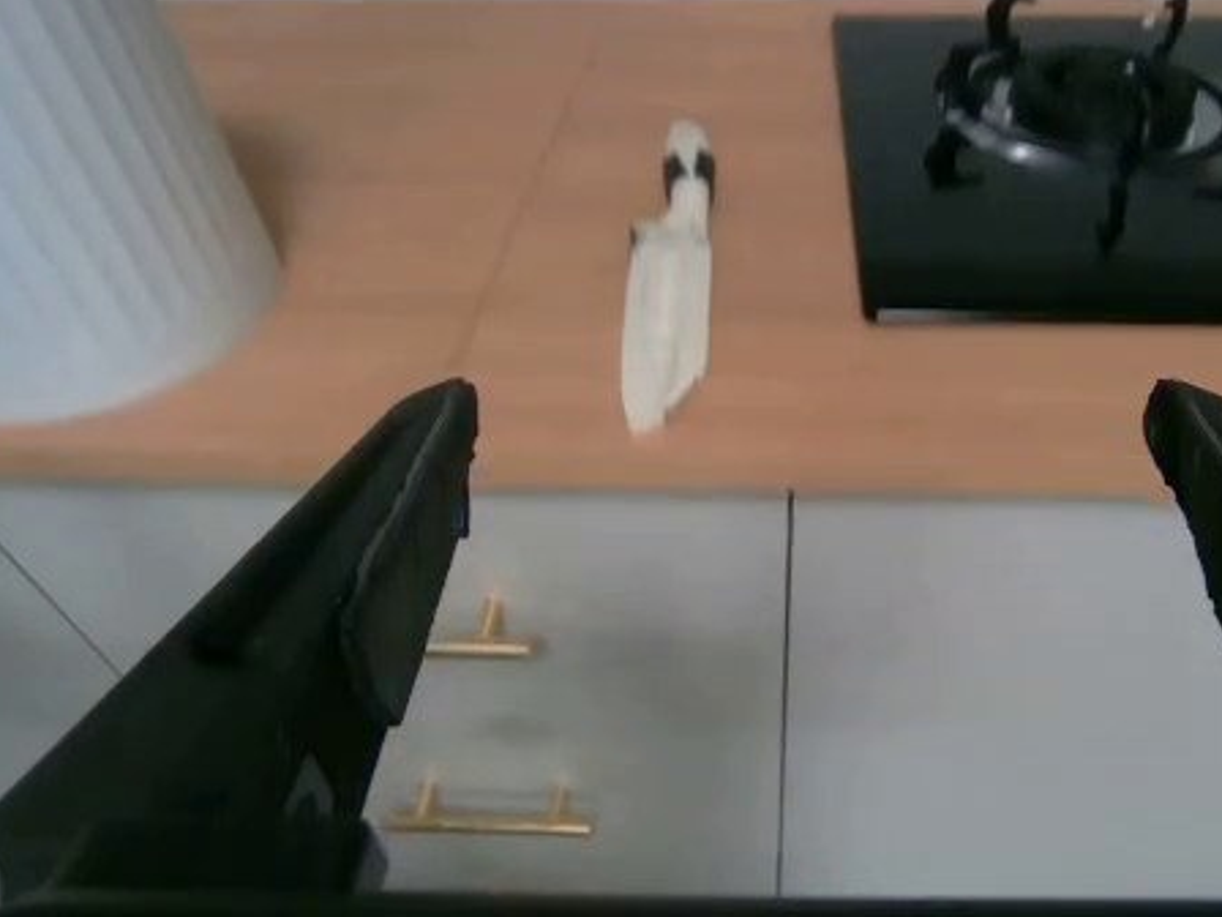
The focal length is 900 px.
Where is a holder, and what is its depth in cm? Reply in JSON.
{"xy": [47, 181], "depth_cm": 33.5}
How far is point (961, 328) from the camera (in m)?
0.426
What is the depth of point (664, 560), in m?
0.418
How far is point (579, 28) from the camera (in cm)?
72.8
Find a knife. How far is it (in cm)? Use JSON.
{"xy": [666, 315], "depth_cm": 41.5}
